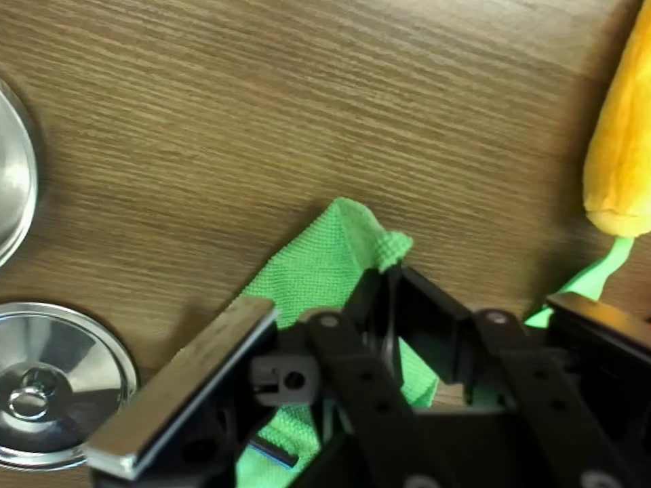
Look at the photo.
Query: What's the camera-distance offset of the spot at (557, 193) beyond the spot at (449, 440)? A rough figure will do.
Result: 181 mm
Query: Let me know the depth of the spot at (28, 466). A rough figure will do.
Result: 260 mm
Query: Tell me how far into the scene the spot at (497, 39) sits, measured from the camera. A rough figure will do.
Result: 226 mm
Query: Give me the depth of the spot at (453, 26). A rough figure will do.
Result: 221 mm
